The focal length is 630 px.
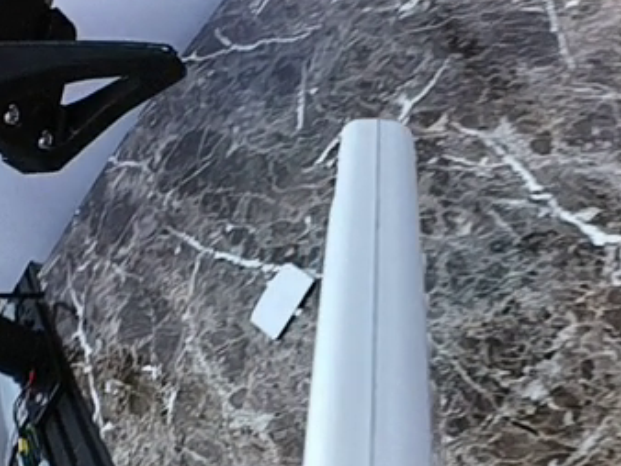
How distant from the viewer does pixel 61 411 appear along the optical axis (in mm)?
583

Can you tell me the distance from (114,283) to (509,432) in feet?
1.514

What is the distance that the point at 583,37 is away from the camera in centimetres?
36.1

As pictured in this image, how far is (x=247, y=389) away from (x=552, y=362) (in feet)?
0.702

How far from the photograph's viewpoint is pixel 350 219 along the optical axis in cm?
10.8

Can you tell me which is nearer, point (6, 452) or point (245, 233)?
point (245, 233)

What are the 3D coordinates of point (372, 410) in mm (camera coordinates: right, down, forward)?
(8, 23, 78)

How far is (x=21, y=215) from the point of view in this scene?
81.8cm

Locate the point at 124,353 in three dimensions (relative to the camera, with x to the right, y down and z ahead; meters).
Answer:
(-0.171, 0.109, 0.553)

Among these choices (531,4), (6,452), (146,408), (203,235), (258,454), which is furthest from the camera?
(6,452)

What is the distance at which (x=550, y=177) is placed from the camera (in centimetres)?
33.3

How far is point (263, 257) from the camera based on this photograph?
476 mm

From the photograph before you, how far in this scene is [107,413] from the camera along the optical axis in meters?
0.527

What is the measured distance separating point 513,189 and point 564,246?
2.11 inches

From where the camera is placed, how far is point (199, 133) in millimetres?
656

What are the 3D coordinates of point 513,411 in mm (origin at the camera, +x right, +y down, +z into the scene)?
(97, 87, 284)

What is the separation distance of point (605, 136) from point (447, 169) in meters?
0.105

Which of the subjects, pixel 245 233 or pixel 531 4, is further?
pixel 245 233

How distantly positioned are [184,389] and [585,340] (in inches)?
11.95

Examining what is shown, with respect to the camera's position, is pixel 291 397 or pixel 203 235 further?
pixel 203 235

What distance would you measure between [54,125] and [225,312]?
275mm

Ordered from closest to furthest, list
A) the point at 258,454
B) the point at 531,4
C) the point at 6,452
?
the point at 258,454 → the point at 531,4 → the point at 6,452

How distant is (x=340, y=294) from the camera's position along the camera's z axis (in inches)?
3.74
